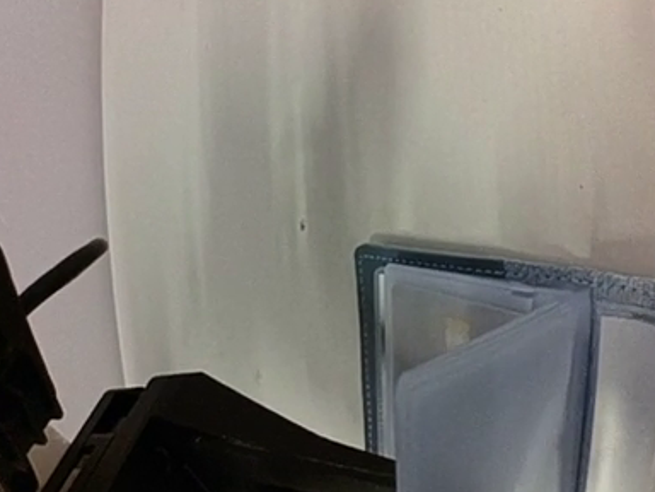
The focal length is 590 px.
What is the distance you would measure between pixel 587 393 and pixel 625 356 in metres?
0.012

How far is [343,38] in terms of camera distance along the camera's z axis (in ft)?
0.621

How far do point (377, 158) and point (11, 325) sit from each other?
0.388 ft

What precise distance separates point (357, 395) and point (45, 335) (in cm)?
39.5

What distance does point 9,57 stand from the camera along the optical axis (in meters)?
0.466

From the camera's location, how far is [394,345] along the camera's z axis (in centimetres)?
18.2

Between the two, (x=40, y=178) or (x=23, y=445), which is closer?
(x=23, y=445)

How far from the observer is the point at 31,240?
0.485 meters

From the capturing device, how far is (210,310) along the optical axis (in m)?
0.314

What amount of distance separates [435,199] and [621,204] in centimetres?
5.8

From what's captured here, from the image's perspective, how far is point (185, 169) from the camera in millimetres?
323

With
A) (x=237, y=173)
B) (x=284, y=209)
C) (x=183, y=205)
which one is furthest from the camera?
(x=183, y=205)

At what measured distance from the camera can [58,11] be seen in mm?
485

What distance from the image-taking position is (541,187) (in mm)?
132

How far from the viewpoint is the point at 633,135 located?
0.360ft

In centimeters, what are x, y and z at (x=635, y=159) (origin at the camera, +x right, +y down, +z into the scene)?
(6.4, -1.8, 11.0)

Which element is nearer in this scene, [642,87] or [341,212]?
[642,87]

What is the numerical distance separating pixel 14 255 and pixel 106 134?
137mm

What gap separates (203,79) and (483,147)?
19.0cm

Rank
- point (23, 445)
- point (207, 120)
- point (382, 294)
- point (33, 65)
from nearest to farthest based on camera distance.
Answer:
point (23, 445), point (382, 294), point (207, 120), point (33, 65)

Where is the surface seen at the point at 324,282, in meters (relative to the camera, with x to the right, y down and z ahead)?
(-0.001, 0.013, 0.215)

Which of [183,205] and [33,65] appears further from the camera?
[33,65]

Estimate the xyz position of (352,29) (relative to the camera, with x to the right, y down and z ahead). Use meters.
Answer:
(0.008, -0.072, 0.186)
